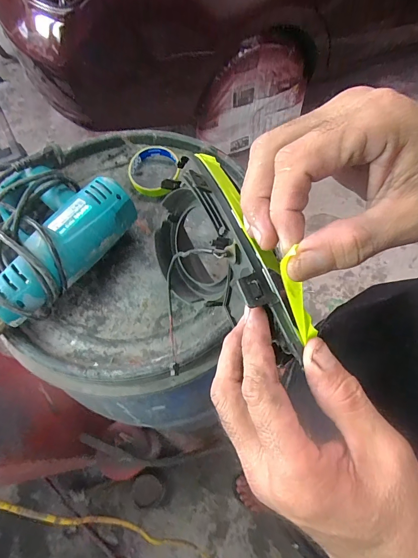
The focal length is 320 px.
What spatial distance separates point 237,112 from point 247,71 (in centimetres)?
17.6

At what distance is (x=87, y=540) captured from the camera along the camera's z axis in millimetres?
1060

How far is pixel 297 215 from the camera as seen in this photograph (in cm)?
16.5

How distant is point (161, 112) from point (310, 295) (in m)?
1.02

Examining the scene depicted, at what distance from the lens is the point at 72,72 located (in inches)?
45.21

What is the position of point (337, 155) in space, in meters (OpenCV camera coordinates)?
(0.061, -0.059, 0.153)

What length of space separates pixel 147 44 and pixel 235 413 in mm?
1327

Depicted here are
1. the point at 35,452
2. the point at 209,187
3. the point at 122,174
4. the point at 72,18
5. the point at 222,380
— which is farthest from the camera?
the point at 72,18

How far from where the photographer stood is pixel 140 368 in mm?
366

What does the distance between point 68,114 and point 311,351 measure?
1408 mm

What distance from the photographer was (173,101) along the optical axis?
132.7cm

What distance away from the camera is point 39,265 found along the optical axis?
0.36 meters

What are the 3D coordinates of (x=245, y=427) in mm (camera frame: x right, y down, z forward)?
(21, 85, 183)

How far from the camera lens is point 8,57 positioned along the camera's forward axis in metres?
1.79

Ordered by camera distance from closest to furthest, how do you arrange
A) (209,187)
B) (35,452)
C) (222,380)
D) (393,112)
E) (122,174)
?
(393,112), (222,380), (209,187), (122,174), (35,452)

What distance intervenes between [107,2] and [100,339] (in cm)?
109.6

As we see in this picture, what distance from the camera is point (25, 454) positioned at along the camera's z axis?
1.830ft

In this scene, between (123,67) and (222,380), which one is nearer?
(222,380)

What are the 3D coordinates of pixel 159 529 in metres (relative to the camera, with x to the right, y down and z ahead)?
(-0.158, 0.802, 1.029)

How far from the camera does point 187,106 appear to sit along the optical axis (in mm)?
1365

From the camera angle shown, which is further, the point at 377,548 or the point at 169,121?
the point at 169,121

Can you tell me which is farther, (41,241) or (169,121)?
(169,121)

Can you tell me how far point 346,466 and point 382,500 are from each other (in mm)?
21
